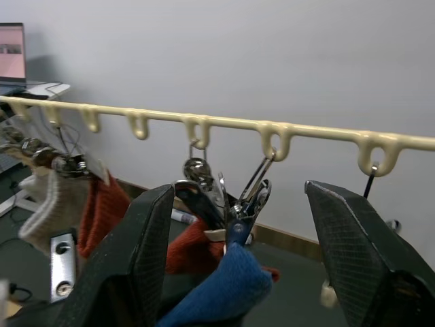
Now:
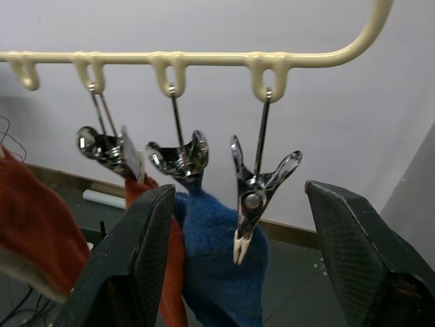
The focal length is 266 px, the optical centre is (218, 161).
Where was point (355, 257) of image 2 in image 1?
on the gripper
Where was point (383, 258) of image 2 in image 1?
on the gripper
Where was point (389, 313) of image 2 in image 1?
on the gripper
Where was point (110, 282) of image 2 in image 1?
on the gripper
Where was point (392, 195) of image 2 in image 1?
out of view
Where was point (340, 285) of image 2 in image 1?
on the gripper
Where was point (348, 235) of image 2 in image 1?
on the gripper
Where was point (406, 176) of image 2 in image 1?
out of view
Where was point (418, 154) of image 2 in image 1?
out of view
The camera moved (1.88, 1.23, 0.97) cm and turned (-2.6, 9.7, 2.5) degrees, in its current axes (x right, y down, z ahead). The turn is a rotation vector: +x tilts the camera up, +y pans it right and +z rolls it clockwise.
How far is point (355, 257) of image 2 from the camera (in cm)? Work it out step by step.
Same point in image 1: it moves with the camera, so can't triangulate
Estimated depth ≈ 7.2 cm
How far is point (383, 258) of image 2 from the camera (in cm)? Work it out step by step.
Same point in image 1: it moves with the camera, so can't triangulate
Estimated depth ≈ 6.2 cm
